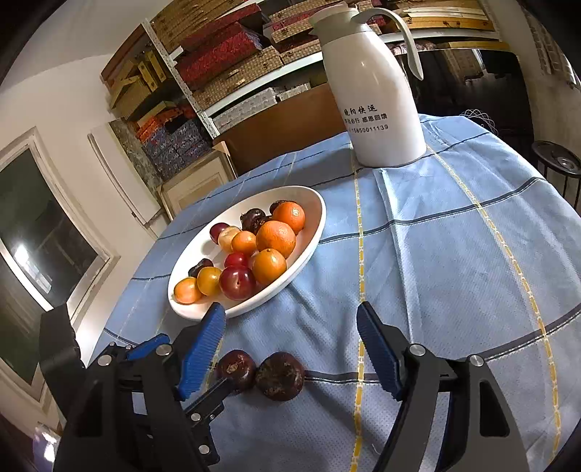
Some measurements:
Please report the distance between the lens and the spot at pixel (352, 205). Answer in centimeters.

30.5 centimeters

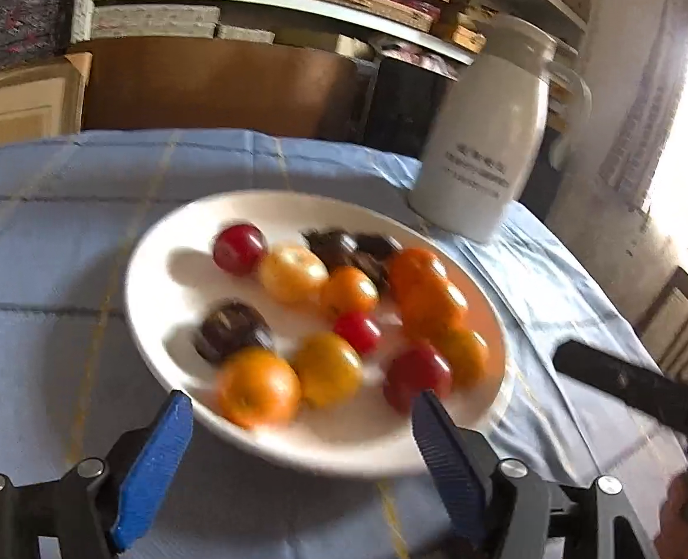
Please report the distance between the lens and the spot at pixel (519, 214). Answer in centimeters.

58.6 centimeters

